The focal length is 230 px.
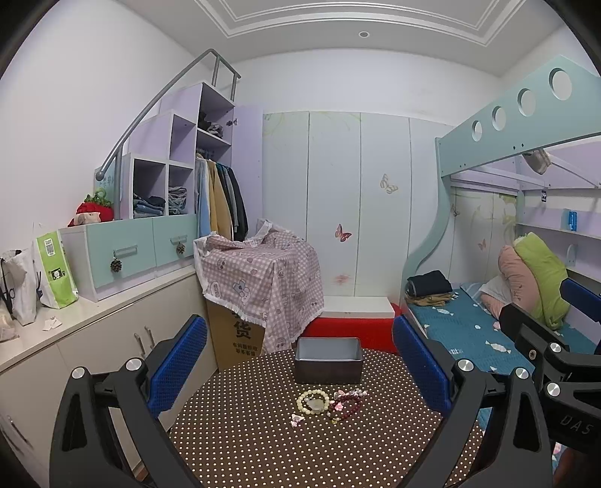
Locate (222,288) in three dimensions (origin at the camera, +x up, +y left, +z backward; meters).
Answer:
(-0.188, 0.406, -1.143)

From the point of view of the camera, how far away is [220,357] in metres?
1.274

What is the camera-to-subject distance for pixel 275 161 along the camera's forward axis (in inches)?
68.37

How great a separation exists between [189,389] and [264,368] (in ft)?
2.933

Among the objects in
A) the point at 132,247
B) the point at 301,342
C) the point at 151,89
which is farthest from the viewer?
the point at 151,89

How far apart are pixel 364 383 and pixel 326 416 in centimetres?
12.7

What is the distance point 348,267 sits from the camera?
5.871ft

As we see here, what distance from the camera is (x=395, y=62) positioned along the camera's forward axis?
143.0cm

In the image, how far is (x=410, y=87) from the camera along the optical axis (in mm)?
1455

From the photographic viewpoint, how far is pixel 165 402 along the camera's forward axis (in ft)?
0.204

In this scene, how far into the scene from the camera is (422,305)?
1430 millimetres

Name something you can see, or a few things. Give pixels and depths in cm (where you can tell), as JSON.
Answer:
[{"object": "small pink clip", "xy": [296, 420], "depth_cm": 33.5}, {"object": "dotted tabletop", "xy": [262, 451]}]

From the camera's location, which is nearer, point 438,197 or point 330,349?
point 330,349

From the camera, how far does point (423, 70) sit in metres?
1.393

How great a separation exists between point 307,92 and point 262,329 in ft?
5.997

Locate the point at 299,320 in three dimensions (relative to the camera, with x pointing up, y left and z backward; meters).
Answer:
(-0.408, 0.013, -1.340)

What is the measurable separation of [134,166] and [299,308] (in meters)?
1.230

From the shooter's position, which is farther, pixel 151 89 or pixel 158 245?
pixel 151 89
